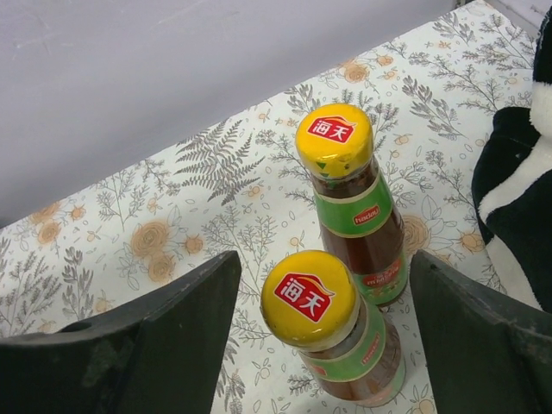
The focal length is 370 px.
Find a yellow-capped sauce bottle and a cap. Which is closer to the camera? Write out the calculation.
Yellow-capped sauce bottle: pixel (360, 223), depth ≈ 19.0 cm
Cap: pixel (335, 128), depth ≈ 15.5 cm
Compare the depths: 15.5 < 19.0
Closer to the camera: cap
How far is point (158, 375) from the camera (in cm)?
8.0
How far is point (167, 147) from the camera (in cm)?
45.8
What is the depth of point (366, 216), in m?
0.187
